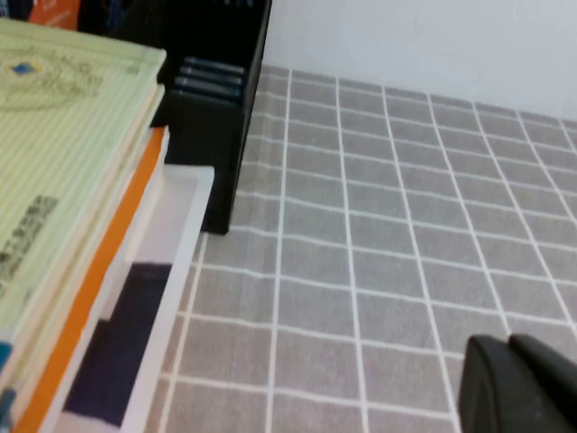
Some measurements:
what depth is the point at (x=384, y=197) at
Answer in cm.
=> approximately 42.2 centimeters
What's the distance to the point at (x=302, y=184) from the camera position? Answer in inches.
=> approximately 16.3 inches
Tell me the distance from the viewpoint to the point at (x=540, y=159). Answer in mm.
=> approximately 518 millimeters
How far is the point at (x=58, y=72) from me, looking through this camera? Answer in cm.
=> approximately 23.8 centimeters
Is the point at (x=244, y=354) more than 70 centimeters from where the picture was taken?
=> no
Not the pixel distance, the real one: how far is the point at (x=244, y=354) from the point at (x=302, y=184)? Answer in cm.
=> approximately 16.6 centimeters
